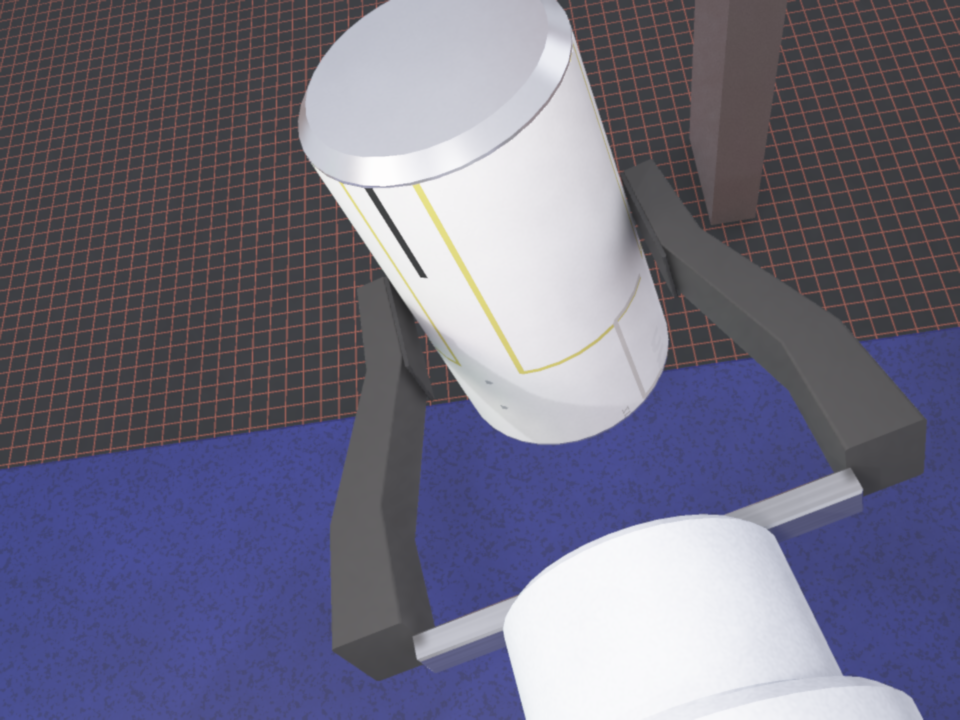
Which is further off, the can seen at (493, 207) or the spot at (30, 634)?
The spot at (30, 634).

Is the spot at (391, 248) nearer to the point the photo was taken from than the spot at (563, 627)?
No.

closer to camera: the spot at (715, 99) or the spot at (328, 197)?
The spot at (715, 99).

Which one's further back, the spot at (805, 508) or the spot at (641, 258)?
The spot at (641, 258).

